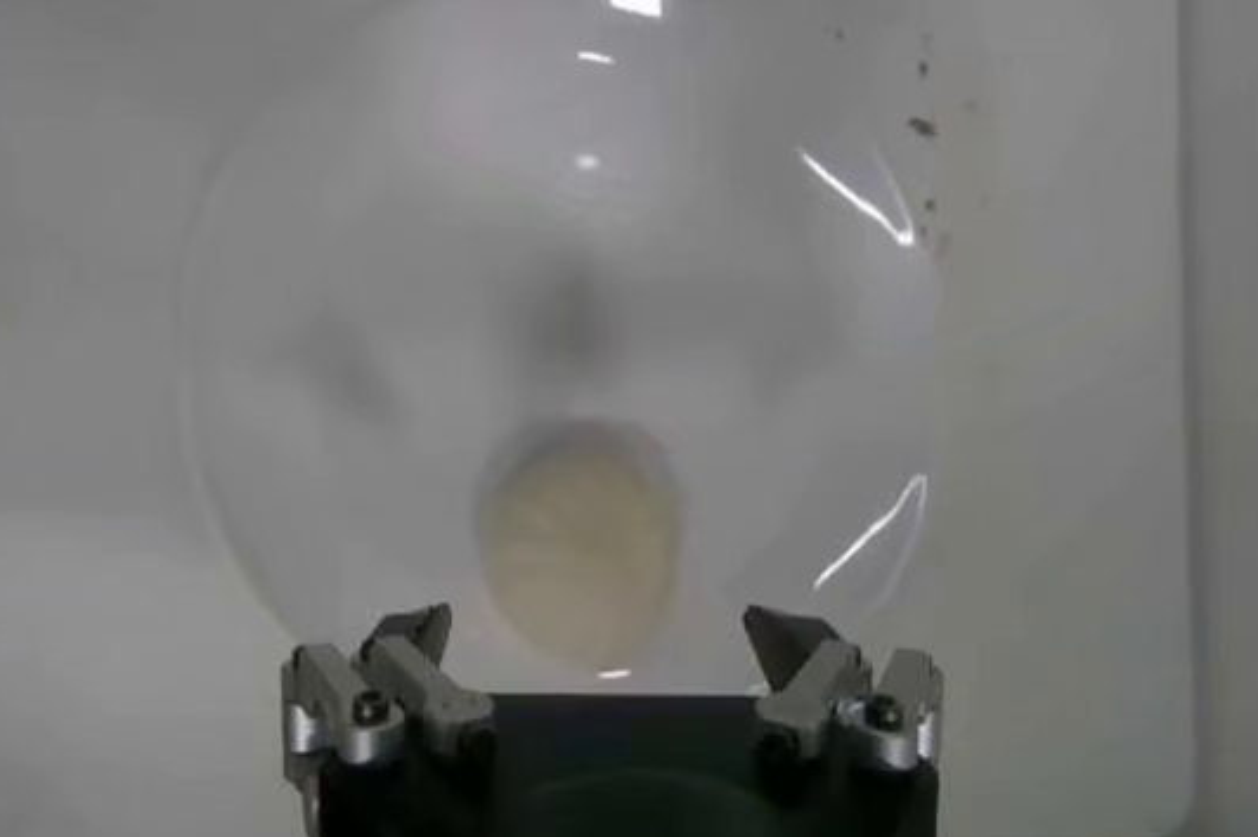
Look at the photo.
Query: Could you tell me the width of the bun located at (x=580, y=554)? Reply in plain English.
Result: The bun located at (x=580, y=554) is approximately 88 mm in width.
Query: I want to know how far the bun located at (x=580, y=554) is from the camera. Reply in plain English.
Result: From the lens, the bun located at (x=580, y=554) is about 326 mm away.
